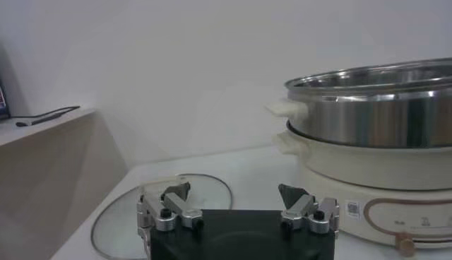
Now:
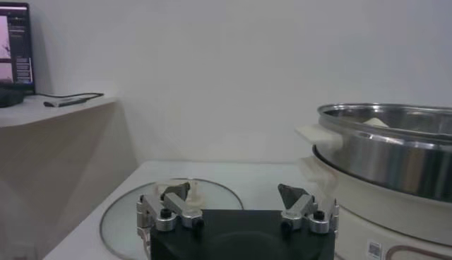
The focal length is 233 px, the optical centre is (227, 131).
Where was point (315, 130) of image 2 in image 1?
[281, 103]
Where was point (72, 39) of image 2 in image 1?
[38, 56]
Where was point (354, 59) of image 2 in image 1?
[323, 31]
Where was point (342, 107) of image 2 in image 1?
[310, 79]
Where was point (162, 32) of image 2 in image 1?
[128, 35]
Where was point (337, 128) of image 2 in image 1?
[305, 98]
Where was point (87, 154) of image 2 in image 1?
[76, 169]
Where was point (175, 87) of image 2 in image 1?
[151, 87]
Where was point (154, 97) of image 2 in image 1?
[132, 101]
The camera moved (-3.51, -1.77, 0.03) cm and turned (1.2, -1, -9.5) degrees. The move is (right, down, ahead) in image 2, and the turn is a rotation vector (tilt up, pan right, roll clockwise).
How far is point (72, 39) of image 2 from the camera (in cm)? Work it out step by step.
In image 1: (38, 56)
Lens distortion: small
Without the rotation = (38, 56) rotated by (-1.2, 1, 9.5) degrees = (60, 33)
Shift in x = 60 - 72 = -12 px
Pixels from centre = 60 - 227 = -167 px
Depth = (focal length * move right - pixels from centre * move ahead) / shift = (233 * (-3.51) - (-167) * 0.03) / (-12) = (-817.83 - (-5.01)) / (-12) = -812.82 / (-12) = 67.7 cm
